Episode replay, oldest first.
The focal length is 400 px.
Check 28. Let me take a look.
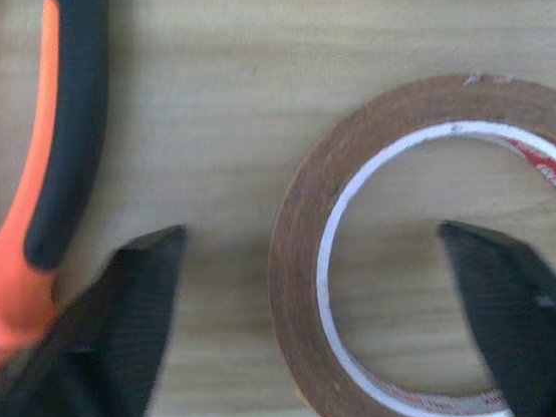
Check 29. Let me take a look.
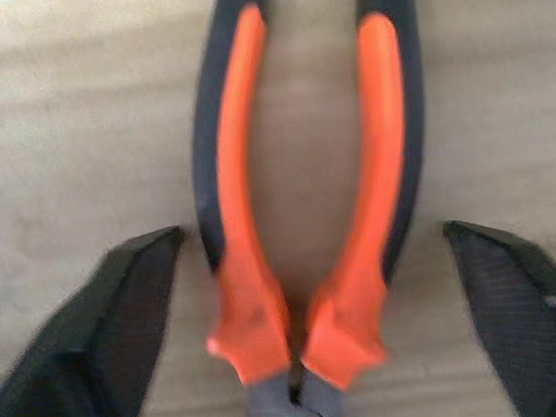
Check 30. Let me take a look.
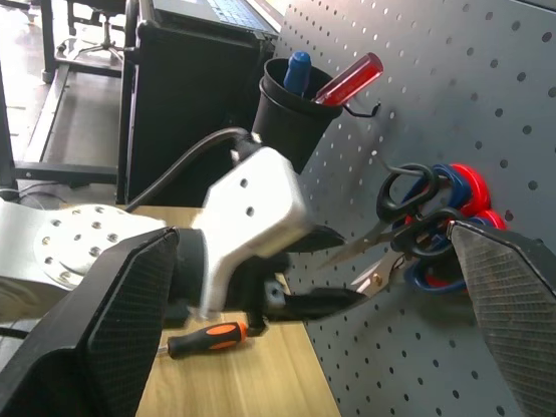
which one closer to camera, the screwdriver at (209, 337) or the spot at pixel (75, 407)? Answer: the spot at pixel (75, 407)
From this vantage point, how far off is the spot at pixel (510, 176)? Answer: 245mm
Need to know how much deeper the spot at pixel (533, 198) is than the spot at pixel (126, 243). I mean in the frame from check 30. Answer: 144mm
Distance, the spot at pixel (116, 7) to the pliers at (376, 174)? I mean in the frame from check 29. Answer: 80mm
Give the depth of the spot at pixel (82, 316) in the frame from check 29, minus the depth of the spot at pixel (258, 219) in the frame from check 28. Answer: -45mm
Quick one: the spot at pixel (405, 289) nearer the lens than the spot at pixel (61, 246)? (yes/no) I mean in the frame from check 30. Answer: no
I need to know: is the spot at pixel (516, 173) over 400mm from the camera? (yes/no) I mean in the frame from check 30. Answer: no
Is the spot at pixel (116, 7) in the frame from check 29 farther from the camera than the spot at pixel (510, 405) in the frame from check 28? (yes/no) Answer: yes
